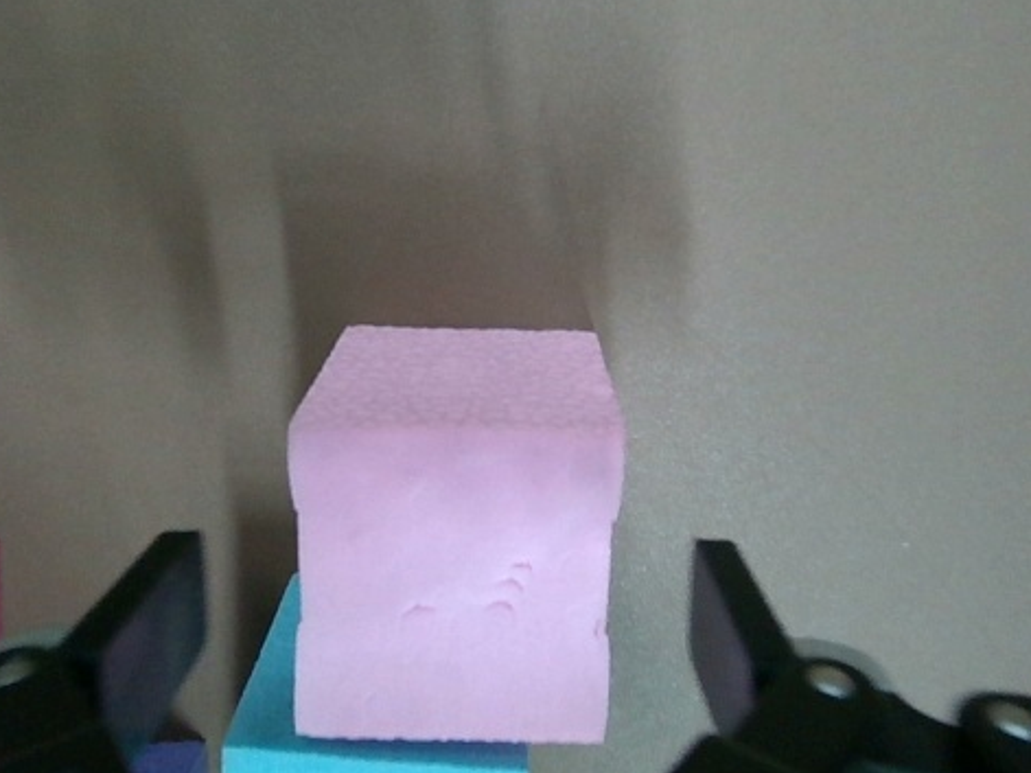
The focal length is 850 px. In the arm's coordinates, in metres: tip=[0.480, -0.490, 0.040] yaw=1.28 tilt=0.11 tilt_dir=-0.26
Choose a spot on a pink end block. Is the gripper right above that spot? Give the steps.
Pink end block: pixel (454, 561)
Where the gripper would land: (450, 584)
Error right in the picture ≈ 0.002 m
Error up in the picture ≈ 0.015 m
Picture right, in the arm's axes = (cos(yaw), sin(yaw)) = (cos(1.28), sin(1.28)) = (0.287, 0.958)
Picture up, in the arm's axes = (-sin(yaw), cos(yaw)) = (-0.958, 0.287)
Move = error right × picture right + error up × picture up = 0.002 × (0.287, 0.958) + 0.015 × (-0.958, 0.287) = (-0.014, 0.006) m
Target = tip + move = (0.480, -0.490) + (-0.014, 0.006) = (0.466, -0.484) m
Distance to move = √((-0.014)² + 0.006²) = 0.015 m
Lined up (within 0.02 m)? 0.015 < 0.02, so yes
